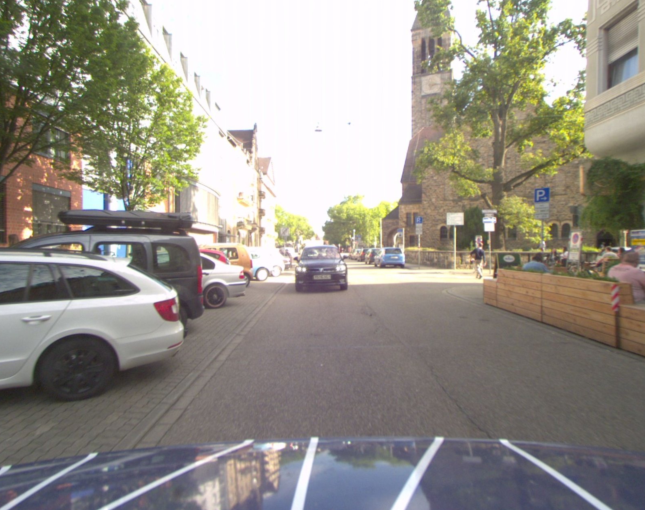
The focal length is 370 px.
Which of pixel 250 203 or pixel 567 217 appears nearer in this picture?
pixel 567 217

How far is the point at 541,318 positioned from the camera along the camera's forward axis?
6.86 m

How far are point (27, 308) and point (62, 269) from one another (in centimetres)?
54

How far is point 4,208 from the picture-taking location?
13.5m

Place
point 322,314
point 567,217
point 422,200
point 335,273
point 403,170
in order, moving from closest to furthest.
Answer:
point 322,314
point 335,273
point 567,217
point 422,200
point 403,170

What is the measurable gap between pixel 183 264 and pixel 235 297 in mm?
3310

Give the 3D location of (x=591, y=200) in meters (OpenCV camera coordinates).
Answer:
(6.96, -1.43, 9.70)

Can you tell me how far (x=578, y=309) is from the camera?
5.92 metres

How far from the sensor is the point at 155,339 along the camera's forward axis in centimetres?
393

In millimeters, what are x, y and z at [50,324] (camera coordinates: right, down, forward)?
(-2603, 656, 3469)

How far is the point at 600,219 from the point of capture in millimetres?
9421

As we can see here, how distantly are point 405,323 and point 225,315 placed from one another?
4.23 m

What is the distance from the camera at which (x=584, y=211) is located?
38.3 feet

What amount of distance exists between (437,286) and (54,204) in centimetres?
1697

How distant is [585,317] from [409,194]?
43446mm

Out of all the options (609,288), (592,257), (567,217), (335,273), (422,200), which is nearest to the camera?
(609,288)

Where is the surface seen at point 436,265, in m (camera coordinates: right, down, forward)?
(8.02, 0.73, 26.16)

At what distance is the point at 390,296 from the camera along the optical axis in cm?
1205

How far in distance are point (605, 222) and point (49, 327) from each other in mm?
12217

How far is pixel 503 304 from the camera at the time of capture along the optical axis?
27.7 ft

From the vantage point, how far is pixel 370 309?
9.58 m

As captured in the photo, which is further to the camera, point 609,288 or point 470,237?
point 470,237

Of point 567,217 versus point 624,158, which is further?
point 567,217
